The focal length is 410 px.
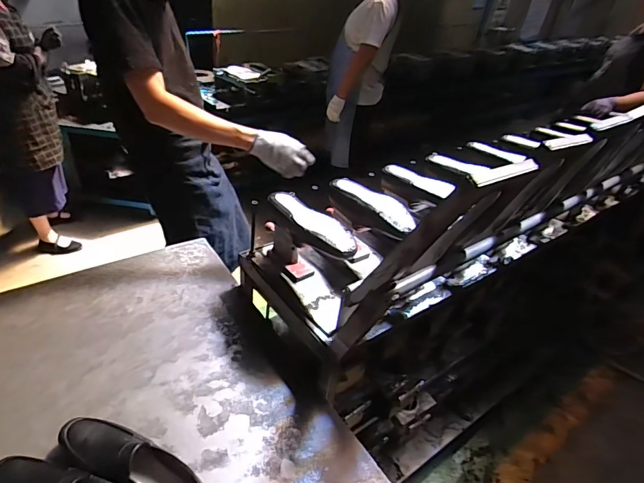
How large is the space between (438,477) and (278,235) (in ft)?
3.716

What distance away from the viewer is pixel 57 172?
209.5 centimetres

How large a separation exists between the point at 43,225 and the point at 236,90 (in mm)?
1462

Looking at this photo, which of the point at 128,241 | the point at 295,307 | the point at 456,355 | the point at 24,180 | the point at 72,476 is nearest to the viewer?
the point at 72,476

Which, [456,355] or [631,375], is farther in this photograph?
[631,375]

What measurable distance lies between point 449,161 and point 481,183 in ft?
2.566

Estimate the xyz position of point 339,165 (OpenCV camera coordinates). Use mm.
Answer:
(101, -473, 2553)

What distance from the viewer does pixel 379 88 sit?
2.463 meters

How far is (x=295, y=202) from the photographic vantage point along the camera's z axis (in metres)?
0.993

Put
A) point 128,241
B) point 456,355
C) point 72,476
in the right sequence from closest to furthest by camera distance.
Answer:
point 72,476, point 456,355, point 128,241

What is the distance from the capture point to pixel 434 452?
142.4cm

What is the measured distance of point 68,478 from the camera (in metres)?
0.599

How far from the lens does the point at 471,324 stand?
1.354 m

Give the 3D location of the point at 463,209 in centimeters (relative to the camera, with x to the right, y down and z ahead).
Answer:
(18.5, -4.3, 55.9)

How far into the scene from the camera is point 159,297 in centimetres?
104.4

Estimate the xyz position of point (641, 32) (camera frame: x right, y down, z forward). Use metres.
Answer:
(1.464, -0.963, 1.999)

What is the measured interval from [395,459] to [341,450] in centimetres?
75.5

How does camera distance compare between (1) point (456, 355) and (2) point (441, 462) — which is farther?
(2) point (441, 462)

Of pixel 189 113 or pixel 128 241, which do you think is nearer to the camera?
pixel 189 113

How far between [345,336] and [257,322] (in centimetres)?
35.3

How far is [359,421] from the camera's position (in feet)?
3.630

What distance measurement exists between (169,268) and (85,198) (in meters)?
1.735

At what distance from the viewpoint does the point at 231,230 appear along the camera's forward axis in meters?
1.579
